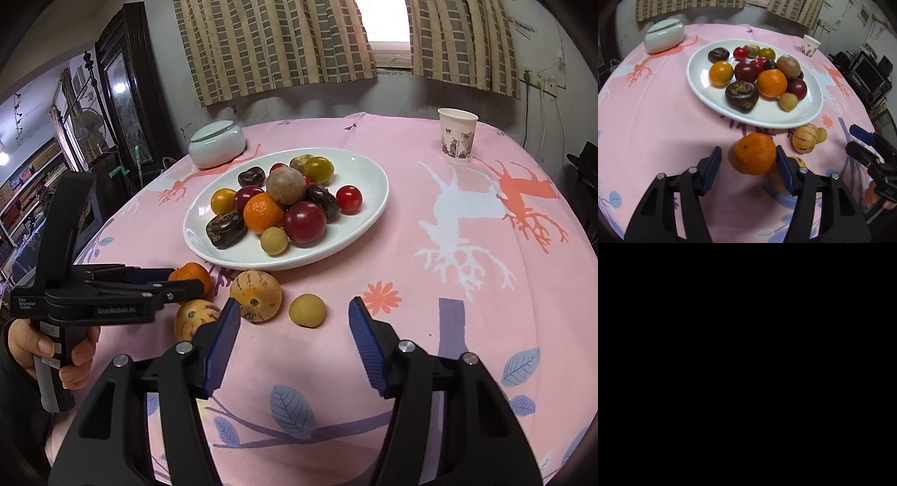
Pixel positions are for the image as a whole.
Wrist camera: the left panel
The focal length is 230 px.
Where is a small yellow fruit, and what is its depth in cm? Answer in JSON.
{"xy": [306, 310], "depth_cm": 16.4}
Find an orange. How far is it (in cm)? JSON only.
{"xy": [190, 274], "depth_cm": 19.1}
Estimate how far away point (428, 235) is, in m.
0.210
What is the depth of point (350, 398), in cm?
12.6
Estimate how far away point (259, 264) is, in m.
0.182
